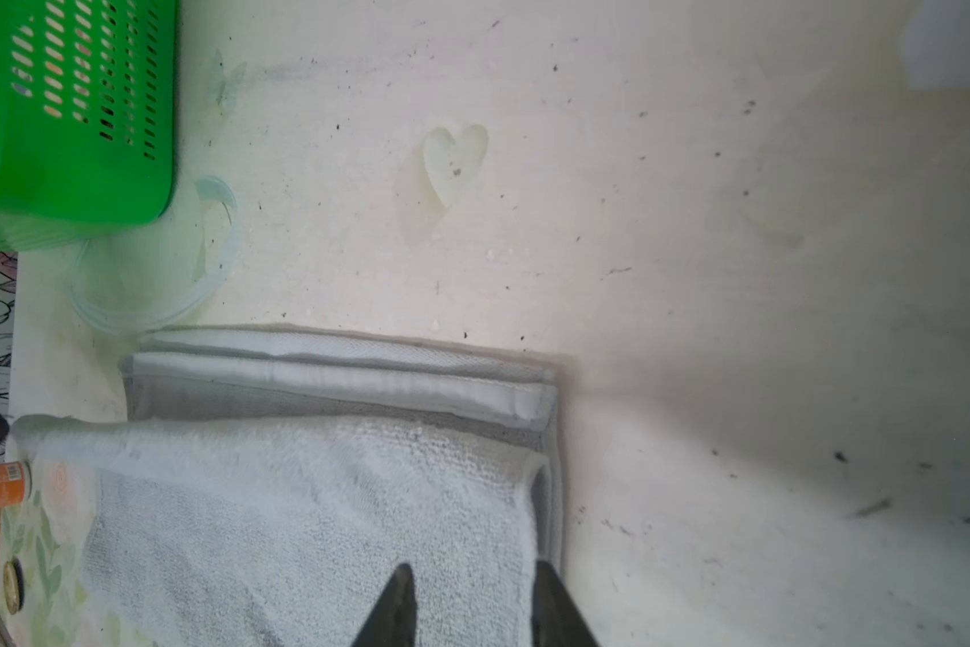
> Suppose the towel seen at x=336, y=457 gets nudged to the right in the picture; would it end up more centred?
yes
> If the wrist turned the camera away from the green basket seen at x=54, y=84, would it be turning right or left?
right
